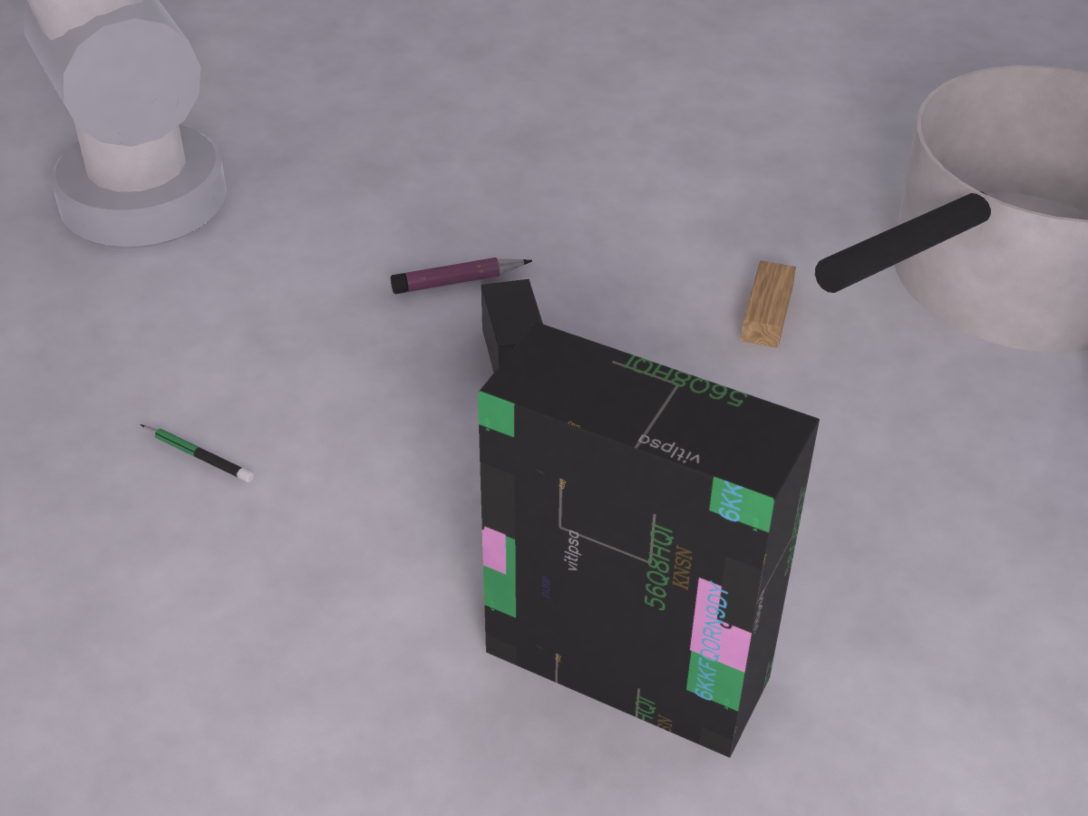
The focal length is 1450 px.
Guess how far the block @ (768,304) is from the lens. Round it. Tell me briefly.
Maybe 41 inches.
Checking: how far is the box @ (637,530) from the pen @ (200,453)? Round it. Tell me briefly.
Close to 14 inches.
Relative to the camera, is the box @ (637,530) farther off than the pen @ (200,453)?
no
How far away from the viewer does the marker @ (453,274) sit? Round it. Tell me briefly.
Estimated at 42 inches.
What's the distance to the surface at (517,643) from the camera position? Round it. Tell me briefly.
Somewhere near 32 inches.
